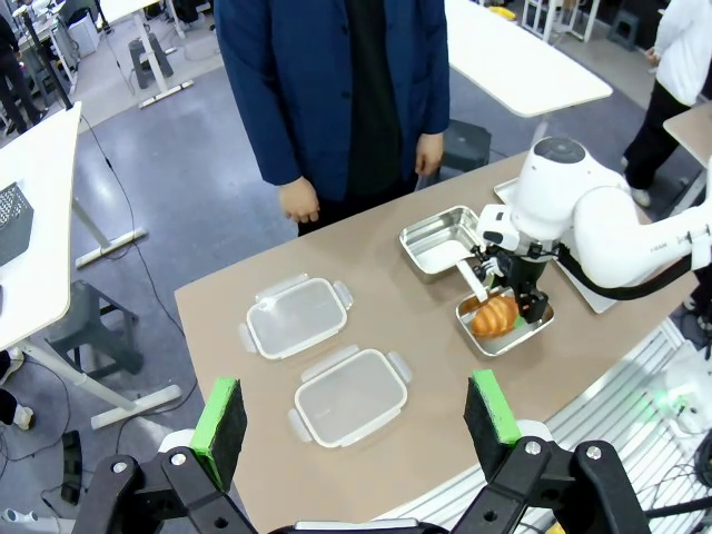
- Direction check: does moving the bread near (495,319) to the lid near (354,397) mean going left or right in the image?
A) right
B) left
- B
- Given a 0.09 metres finger opening, is the lid near (354,397) narrow enough?
A) Yes
B) No
- B
- If the lid near (354,397) stays put, which way does the tray near (491,347) go to reach it, right or left?
A) right
B) left
- B
